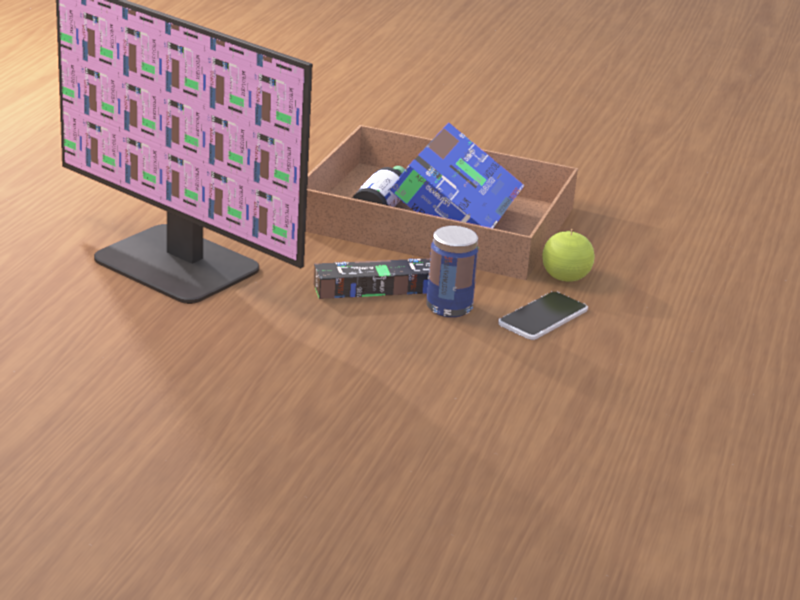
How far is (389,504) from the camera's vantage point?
1.955 m

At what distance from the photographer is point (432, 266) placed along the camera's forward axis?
235.7cm

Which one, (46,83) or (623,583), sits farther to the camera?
(46,83)

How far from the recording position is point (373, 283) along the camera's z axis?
7.920 ft

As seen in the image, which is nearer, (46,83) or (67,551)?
(67,551)

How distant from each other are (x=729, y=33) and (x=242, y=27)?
1118 mm

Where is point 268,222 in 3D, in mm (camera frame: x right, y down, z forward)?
(-191, -112, 2307)

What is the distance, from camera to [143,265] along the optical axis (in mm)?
2443

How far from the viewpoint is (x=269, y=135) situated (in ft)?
7.362

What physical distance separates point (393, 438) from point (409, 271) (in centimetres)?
41.1

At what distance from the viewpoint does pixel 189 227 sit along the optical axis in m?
2.432

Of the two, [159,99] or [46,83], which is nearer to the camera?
[159,99]

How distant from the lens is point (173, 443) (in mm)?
2041

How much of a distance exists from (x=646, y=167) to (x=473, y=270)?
2.313 feet

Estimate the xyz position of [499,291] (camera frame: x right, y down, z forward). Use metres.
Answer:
(0.154, -0.013, 2.467)

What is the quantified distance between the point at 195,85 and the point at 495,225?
614 mm

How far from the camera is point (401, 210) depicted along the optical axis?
2527 millimetres
